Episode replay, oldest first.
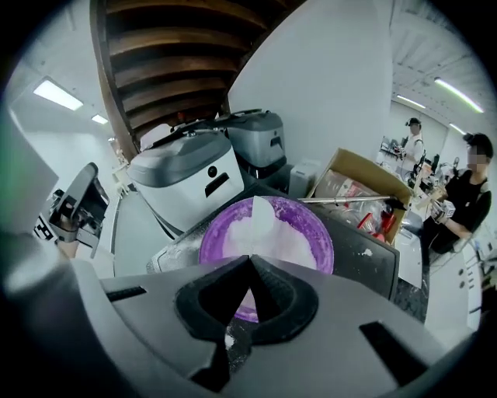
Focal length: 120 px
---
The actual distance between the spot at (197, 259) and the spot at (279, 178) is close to one hundred three centimetres.
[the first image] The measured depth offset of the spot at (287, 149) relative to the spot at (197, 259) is ninety-eight centimetres.
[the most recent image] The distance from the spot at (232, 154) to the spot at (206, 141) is eighteen centimetres.
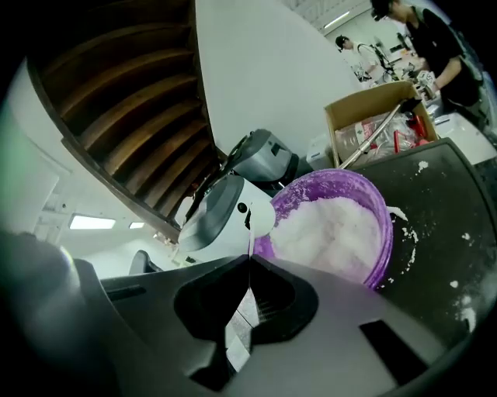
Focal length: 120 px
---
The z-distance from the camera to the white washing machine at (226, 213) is fifty-one centimetres.
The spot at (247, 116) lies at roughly one hundred sixteen centimetres from the camera.
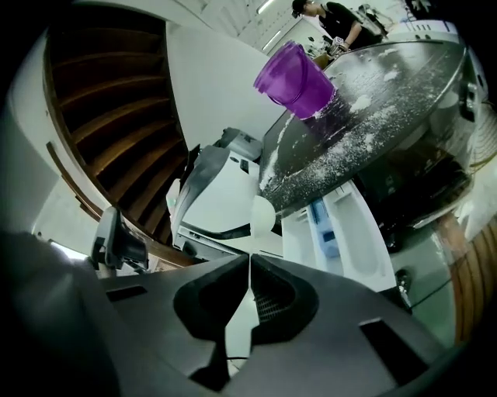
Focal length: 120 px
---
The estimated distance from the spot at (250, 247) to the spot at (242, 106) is one hundred fifty-one centimetres.
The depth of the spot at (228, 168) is fifty-one centimetres.
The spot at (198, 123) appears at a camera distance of one hundred thirty-four centimetres.
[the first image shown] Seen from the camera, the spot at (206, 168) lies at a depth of forty-eight centimetres.
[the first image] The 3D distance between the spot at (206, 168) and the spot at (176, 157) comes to thirteen centimetres.
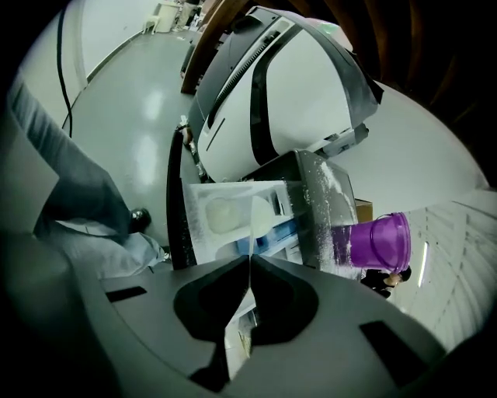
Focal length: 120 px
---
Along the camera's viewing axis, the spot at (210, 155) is fifty-eight centimetres out.
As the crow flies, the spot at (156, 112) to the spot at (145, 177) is fifty-seven centimetres.
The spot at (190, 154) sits seventy-nine centimetres from the camera.
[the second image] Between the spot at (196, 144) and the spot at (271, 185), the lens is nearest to the spot at (271, 185).
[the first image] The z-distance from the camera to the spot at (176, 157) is thirty-eight centimetres.
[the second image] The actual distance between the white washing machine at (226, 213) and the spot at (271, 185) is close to fifty-nine centimetres.
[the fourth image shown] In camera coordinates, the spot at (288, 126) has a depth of thirty-four centimetres.
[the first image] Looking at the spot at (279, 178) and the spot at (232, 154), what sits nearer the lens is the spot at (232, 154).
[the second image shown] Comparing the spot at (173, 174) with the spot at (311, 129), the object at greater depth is the spot at (173, 174).
